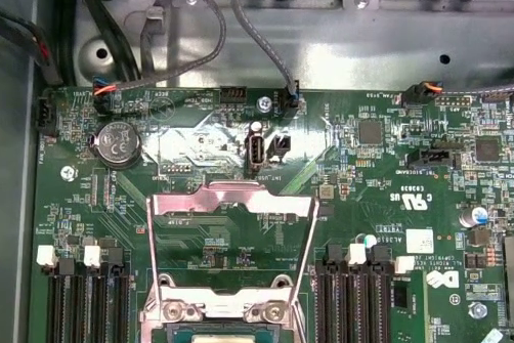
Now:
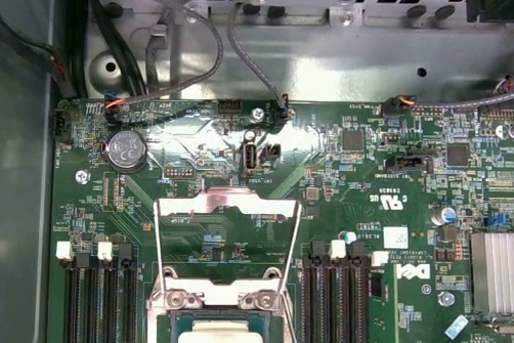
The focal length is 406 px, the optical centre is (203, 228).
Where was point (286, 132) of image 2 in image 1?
[296, 124]
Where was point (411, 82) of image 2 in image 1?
[433, 70]
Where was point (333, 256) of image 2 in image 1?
[351, 262]
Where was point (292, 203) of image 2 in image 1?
[307, 199]
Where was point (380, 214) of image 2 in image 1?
[402, 215]
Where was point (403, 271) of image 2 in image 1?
[429, 279]
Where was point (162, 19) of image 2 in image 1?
[158, 1]
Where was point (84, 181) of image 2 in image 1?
[71, 178]
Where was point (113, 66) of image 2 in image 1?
[104, 52]
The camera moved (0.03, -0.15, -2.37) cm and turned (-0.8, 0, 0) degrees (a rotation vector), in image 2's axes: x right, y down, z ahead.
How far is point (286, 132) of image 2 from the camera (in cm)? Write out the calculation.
In image 1: (296, 124)
Lens distortion: small
Corrected for the turn = (296, 124) rotated by (0.8, 0, 0) degrees = (296, 118)
Parallax in y = 118 - 132 = -14 px
Pixels from centre = 118 - 228 = -110 px
Depth = (focal length × move down - pixels from centre × move ahead) / parallax = (406 × (-0.15) - (-110) × (-2.37)) / (-14) = (-60.9 - 260.7) / (-14) = -321.6 / (-14) = 23.0 cm
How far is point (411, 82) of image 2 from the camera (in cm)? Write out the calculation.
In image 1: (433, 70)
Lens distortion: small
Corrected for the turn = (433, 70) rotated by (0.8, 0, 0) degrees = (434, 63)
Parallax in x = 434 - 411 = 23 px
Pixels from centre = 434 - 203 = 231 px
Depth = (focal length × move right - pixels from centre × move ahead) / parallax = (406 × 0.03 - 231 × (-2.37)) / 23 = (12.18 - (-547.47)) / 23 = 559.65 / 23 = 24.3 cm
